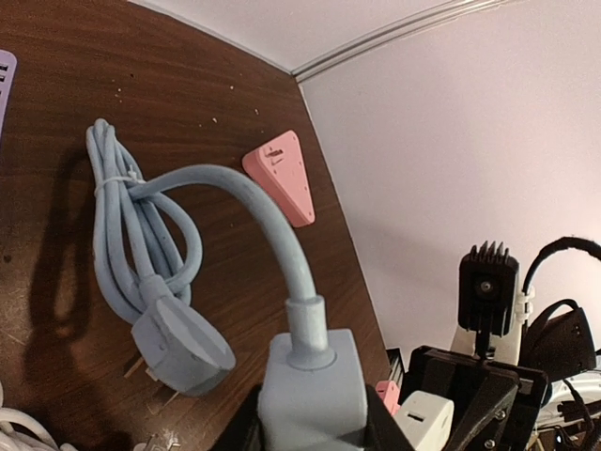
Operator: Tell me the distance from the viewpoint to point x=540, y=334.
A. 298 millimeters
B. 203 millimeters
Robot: B
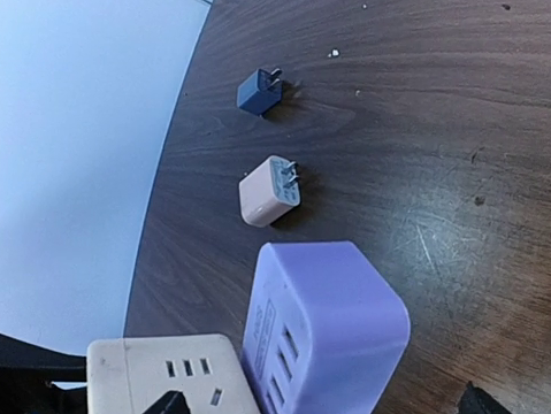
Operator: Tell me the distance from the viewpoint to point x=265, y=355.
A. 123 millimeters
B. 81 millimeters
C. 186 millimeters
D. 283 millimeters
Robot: A
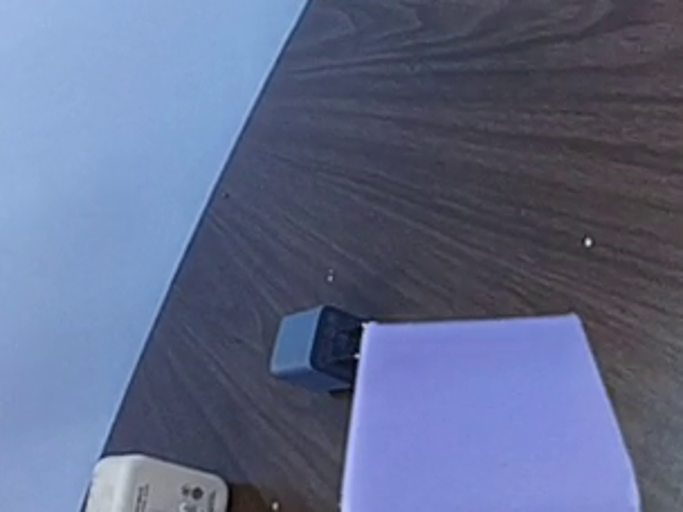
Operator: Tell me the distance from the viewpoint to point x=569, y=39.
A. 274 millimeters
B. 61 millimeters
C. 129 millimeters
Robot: A
